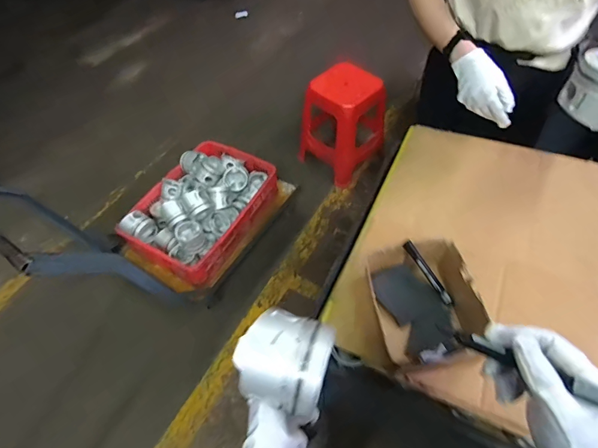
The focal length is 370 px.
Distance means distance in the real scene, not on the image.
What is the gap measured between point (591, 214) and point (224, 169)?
1258mm

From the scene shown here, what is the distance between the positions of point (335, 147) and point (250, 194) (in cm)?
51.4

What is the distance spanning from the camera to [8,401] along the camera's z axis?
140.8 centimetres

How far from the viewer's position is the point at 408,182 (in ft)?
2.822

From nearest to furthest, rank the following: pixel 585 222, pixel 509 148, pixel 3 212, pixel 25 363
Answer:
pixel 585 222, pixel 509 148, pixel 25 363, pixel 3 212

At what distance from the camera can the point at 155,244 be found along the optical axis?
58.16 inches

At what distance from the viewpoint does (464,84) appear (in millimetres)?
786

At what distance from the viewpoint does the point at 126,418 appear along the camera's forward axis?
1653 millimetres

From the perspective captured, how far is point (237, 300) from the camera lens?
1.575 metres

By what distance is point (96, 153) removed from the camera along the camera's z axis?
90.53 inches

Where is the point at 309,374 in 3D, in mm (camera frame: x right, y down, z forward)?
(11, 160, 396)

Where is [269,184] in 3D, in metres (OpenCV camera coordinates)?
(-0.128, -0.171, 1.609)

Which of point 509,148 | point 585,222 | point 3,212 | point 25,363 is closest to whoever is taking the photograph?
point 585,222

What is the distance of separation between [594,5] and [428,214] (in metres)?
0.529

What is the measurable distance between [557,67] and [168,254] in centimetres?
131.4

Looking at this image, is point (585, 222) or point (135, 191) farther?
point (135, 191)

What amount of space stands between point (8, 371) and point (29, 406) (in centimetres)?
17.8

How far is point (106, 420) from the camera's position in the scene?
1630mm

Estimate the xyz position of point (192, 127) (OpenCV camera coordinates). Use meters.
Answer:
(-0.765, -0.692, 2.692)

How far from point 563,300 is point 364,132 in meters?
1.414

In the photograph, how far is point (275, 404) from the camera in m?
0.405

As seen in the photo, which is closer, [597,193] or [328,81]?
[597,193]
